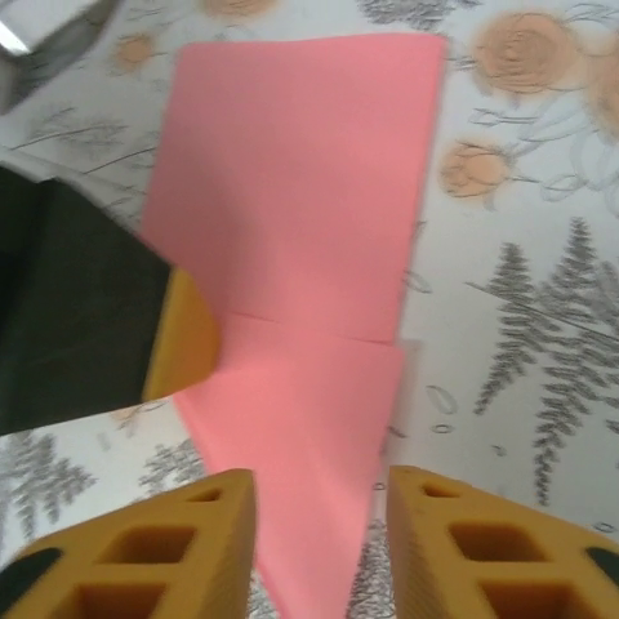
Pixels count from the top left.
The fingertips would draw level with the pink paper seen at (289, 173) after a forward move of 0.103m.
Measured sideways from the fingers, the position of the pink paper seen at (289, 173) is 0.010m left.
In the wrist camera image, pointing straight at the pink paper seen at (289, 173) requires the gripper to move up.
